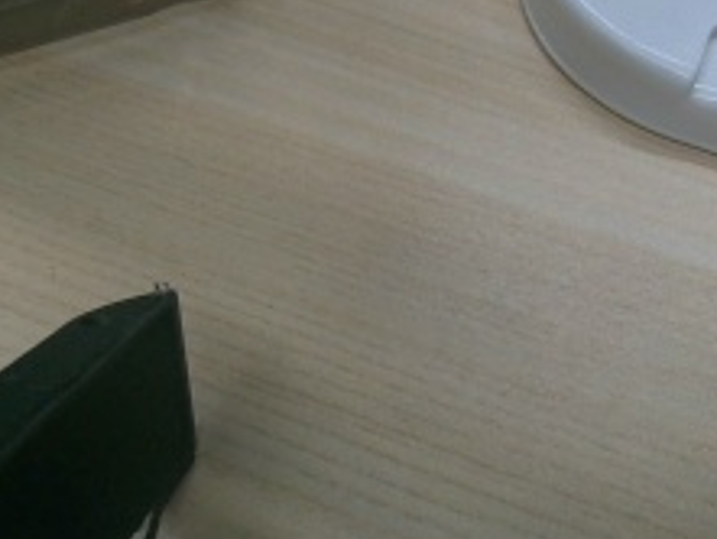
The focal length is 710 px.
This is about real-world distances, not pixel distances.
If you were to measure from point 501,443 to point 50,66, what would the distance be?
0.107 m

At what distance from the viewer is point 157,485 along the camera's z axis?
7.9cm

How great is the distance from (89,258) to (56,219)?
1.0 cm

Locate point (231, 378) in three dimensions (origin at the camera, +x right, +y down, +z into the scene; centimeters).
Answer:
(-1.8, 1.6, 10.7)

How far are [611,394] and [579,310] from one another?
1.4cm

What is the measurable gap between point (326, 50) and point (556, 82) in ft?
0.141

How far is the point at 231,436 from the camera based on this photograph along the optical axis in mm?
103

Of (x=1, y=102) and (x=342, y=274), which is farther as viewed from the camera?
(x=1, y=102)

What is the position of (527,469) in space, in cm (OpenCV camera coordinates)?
(2.3, 2.8, 9.5)

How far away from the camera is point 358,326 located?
10.8cm

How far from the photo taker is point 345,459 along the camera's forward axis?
0.099 metres

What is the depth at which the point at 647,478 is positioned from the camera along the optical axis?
0.092m

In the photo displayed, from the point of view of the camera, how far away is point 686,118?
110mm

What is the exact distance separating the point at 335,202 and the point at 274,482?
45mm

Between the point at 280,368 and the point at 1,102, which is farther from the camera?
the point at 1,102

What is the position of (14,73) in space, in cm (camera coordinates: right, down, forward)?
(-6.2, -3.6, 14.0)

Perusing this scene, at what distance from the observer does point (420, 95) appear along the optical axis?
4.95 inches

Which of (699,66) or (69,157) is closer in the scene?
(699,66)

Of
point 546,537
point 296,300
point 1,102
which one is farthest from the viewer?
point 1,102

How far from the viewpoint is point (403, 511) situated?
9.5 centimetres

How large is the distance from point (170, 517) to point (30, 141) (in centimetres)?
7.2

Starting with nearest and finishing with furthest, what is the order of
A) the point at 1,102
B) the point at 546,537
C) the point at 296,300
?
the point at 546,537
the point at 296,300
the point at 1,102

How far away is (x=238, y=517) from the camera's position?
0.322ft
